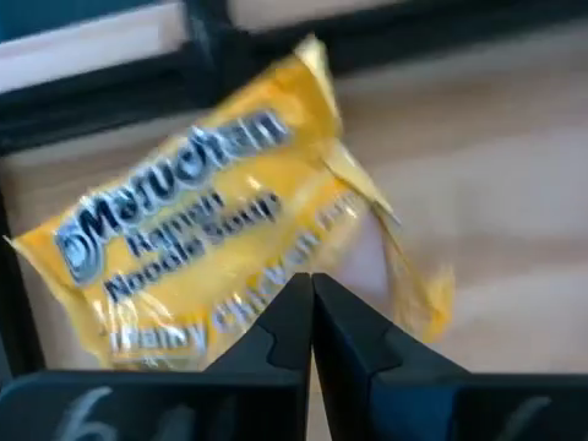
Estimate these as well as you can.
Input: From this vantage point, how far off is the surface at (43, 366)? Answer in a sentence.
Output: The distance between the lens and the surface at (43, 366) is 6.6 inches.
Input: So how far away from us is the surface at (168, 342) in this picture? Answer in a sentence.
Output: The image puts the surface at (168, 342) at a depth of 5.1 inches.
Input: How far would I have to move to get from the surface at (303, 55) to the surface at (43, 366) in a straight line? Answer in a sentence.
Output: A straight line from the surface at (303, 55) to the surface at (43, 366) would be 6.6 inches long.
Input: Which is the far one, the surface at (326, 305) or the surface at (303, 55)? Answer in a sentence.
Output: Between the surface at (326, 305) and the surface at (303, 55), the greater distance from the camera belongs to the surface at (303, 55).
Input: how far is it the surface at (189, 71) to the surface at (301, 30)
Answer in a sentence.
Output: The segment joining the surface at (189, 71) and the surface at (301, 30) has a length of 1.7 inches.
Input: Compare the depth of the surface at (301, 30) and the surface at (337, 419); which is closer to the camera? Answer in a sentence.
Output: Of the surface at (337, 419) and the surface at (301, 30), the one nearer the lens is the surface at (337, 419).
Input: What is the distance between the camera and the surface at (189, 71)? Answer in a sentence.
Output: The range from the camera to the surface at (189, 71) is 5.3 inches.
